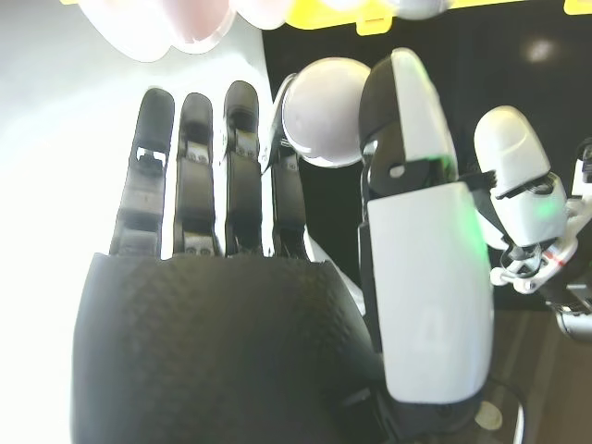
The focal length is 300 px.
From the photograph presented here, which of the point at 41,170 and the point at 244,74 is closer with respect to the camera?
the point at 41,170

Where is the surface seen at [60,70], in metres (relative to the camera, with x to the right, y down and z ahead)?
(-0.212, -0.142, 0.249)

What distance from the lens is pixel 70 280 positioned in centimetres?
28.8

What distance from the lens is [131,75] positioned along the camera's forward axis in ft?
0.930

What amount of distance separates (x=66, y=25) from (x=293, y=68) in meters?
0.244

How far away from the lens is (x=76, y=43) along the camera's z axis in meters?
0.251

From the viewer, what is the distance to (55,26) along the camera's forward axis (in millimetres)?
239

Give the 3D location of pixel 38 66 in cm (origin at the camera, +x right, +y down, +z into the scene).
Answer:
(-22.4, -14.1, 23.8)

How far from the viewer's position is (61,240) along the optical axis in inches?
10.87

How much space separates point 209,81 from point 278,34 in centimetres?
11.2

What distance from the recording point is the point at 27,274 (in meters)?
0.265

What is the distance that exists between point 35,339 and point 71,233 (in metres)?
0.113

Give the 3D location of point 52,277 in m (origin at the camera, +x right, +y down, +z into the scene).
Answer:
(-0.242, 0.047, 0.278)

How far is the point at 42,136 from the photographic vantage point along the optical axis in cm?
25.0

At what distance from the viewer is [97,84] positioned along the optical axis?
10.55 inches

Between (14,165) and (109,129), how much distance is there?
0.276 feet

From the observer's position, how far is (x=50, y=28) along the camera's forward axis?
0.781 feet

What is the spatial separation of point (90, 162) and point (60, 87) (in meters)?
0.068

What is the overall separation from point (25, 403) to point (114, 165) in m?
0.265

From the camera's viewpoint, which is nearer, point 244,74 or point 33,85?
point 33,85

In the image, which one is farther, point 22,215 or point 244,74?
point 244,74
